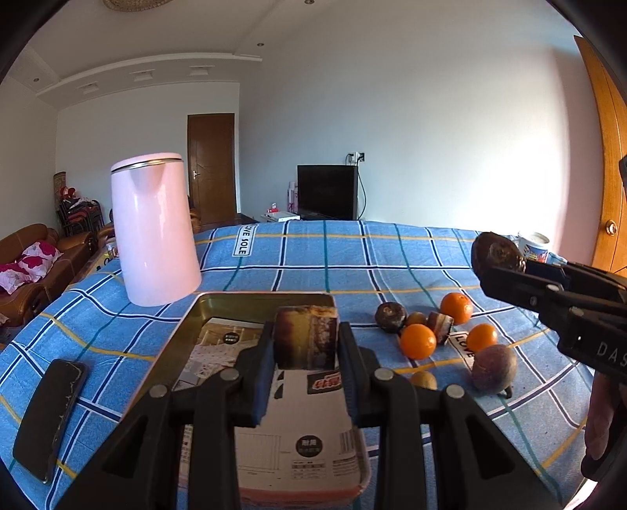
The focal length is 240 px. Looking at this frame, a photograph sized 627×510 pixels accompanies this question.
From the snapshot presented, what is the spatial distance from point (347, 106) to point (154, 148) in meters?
3.28

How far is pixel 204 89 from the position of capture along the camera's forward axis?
10.156 feet

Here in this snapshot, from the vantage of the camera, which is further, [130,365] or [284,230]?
[284,230]

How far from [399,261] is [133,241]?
44.6cm

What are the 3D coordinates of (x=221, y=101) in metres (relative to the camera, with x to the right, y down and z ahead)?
(-1.554, -3.038, 3.375)

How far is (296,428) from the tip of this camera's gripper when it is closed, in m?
0.09

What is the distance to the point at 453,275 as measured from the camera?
0.40 metres

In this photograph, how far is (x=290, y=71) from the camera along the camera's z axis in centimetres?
211.3

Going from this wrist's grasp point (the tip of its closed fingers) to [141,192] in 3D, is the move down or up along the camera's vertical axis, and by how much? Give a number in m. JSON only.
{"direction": "up", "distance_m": 0.133}

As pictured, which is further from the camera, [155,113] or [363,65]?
[155,113]

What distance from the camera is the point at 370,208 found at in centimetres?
174.9

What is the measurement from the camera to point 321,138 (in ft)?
6.61

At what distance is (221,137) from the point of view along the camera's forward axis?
3.70 metres

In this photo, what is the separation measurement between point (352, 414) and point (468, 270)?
47.1 cm

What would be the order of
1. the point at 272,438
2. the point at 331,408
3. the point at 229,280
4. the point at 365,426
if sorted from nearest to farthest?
the point at 365,426 < the point at 272,438 < the point at 331,408 < the point at 229,280

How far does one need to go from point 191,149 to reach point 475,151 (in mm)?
4136

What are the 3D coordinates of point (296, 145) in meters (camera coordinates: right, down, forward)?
(-0.113, -1.352, 2.391)

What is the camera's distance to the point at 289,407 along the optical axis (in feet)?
0.55

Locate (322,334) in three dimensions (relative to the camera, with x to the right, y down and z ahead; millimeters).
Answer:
(7, 30, 104)

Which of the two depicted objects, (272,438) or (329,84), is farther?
(329,84)

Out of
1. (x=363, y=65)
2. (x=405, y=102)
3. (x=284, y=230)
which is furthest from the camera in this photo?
(x=363, y=65)

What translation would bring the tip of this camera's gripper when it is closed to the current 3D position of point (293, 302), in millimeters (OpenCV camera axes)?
(-14, 3, 129)

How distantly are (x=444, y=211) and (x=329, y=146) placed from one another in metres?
1.21

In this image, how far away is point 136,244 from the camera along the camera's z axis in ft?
0.88

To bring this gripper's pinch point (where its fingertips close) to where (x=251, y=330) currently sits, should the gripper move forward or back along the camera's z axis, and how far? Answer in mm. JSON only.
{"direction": "forward", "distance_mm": 132}

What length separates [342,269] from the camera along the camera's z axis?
16.16 inches

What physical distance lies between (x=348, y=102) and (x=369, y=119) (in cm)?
29.7
